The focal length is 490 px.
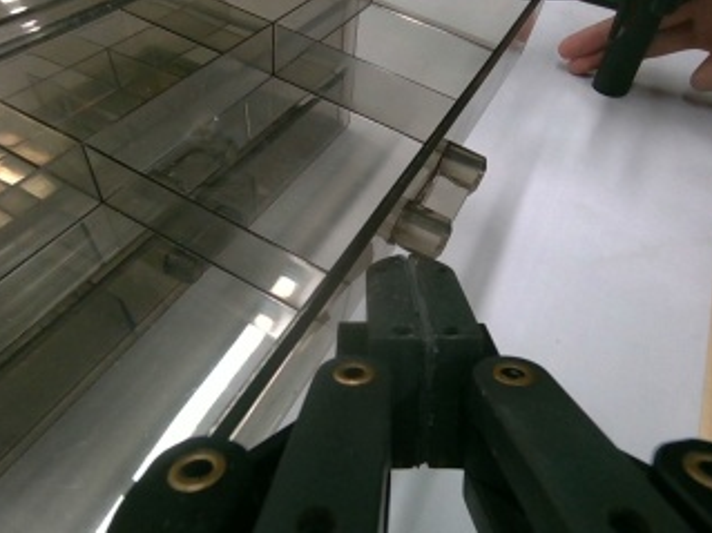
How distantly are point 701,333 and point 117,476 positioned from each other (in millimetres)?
223

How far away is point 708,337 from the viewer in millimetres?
198

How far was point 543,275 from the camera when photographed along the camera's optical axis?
0.684 ft

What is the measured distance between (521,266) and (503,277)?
1.2cm

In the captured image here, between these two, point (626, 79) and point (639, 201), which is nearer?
point (639, 201)

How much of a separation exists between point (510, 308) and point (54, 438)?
16.4 cm

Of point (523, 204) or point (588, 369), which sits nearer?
point (588, 369)

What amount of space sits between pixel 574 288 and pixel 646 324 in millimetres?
31

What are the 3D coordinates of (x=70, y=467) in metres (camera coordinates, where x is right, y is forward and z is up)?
(-0.085, 0.144, -0.060)

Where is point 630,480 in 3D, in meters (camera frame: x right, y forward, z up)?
(0.030, 0.052, -0.023)

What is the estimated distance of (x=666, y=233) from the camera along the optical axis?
23.5cm

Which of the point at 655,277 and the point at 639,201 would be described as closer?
the point at 655,277

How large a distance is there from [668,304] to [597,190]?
0.233ft

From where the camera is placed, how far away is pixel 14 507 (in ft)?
0.414

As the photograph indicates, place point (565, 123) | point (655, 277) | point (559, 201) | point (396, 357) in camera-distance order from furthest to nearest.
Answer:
point (565, 123) → point (559, 201) → point (655, 277) → point (396, 357)

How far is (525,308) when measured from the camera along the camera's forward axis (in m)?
0.196

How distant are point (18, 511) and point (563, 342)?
0.604 feet

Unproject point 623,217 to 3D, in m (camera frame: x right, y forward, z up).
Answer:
(0.133, 0.238, 0.024)

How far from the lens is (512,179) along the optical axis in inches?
9.72

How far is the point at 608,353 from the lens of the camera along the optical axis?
0.187 m

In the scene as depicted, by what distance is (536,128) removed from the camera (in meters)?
0.280

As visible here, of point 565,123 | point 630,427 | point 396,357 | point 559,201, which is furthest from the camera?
point 565,123

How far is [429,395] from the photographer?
80 mm
